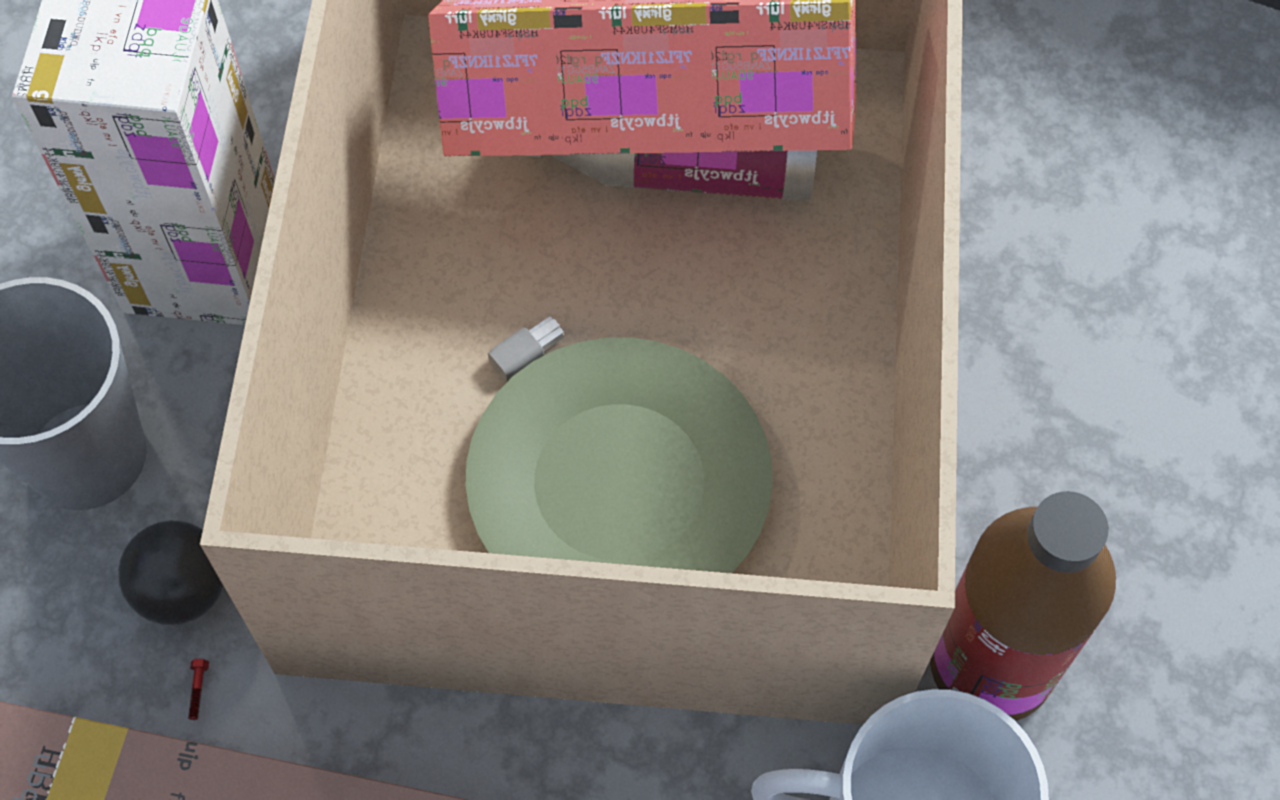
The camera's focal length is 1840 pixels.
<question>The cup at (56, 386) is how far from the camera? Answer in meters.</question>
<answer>I'd estimate 0.924 metres.</answer>
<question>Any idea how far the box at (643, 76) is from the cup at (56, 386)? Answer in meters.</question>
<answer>0.333 metres</answer>
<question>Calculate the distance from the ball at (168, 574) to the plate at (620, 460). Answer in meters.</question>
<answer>It comes to 0.228 metres.</answer>
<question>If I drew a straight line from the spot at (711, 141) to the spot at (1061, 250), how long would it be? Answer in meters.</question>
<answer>Straight line: 0.223 metres.</answer>
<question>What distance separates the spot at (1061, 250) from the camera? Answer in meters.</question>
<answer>Its depth is about 0.990 metres.</answer>
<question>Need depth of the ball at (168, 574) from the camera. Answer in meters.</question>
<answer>0.855 metres from the camera.</answer>
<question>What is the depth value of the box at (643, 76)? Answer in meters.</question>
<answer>Depth: 0.879 metres.</answer>
